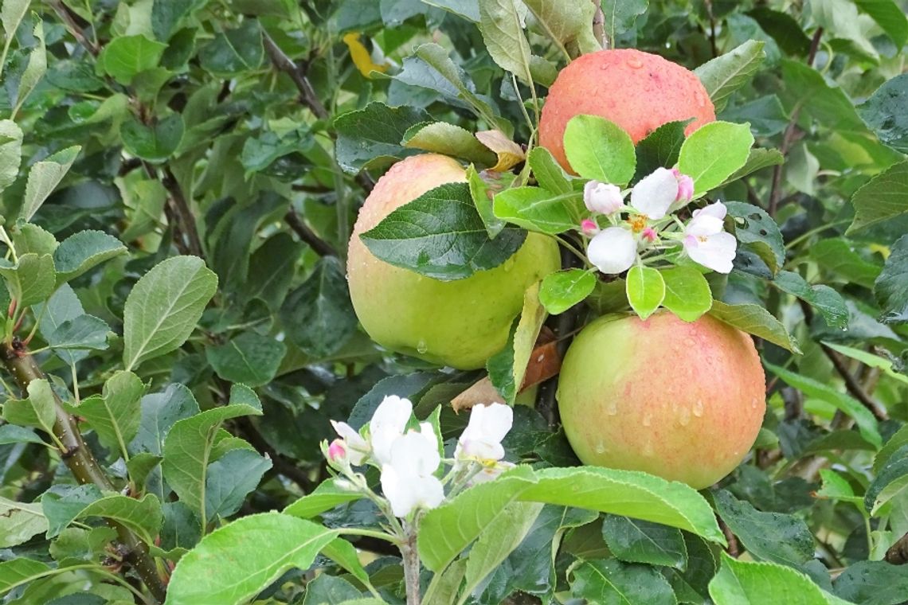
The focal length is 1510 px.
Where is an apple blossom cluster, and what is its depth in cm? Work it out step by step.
Location: (419, 454)
Edges: (328, 461), (502, 448)
Size in pixels = √((502 − 328)² + (461 − 448)²) = 174 px
True size ≈ 5.3 cm
Distance = focal length × true size / size in pixels = 1510 × 5.3 / 174 = 46.0 cm
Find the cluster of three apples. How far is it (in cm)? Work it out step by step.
Location: (613, 357)
Edges: (435, 154), (726, 474)
Size in pixels = √((726 − 435)² + (474 − 154)²) = 433 px
True size ≈ 15.5 cm
Distance = focal length × true size / size in pixels = 1510 × 15.5 / 433 = 54.1 cm
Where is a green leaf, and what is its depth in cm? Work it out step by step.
Location: (561, 491)
Edges: (422, 521), (698, 493)
Size in pixels = √((698 − 422)² + (521 − 493)²) = 277 px
True size ≈ 8.0 cm
Distance = focal length × true size / size in pixels = 1510 × 8.0 / 277 = 43.6 cm
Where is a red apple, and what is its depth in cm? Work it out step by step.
Location: (663, 396)
Edges: (559, 384), (765, 407)
Size in pixels = √((765 − 559)² + (407 − 384)²) = 207 px
True size ≈ 7.3 cm
Distance = focal length × true size / size in pixels = 1510 × 7.3 / 207 = 53.3 cm
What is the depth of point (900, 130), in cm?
59.9
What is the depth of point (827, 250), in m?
0.769
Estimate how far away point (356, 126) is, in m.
0.615
